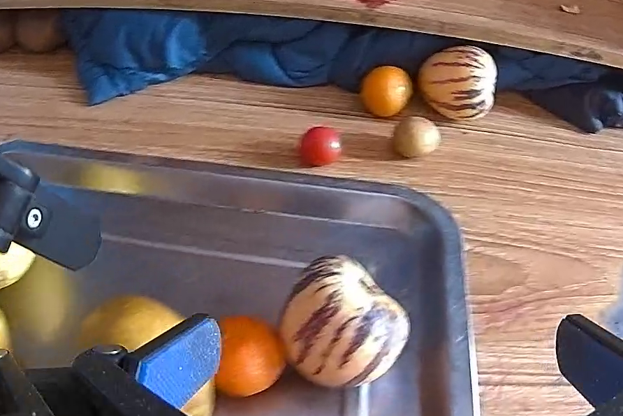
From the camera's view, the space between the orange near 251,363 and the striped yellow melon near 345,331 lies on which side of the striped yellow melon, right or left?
Left.
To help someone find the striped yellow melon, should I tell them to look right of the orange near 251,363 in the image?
Yes.
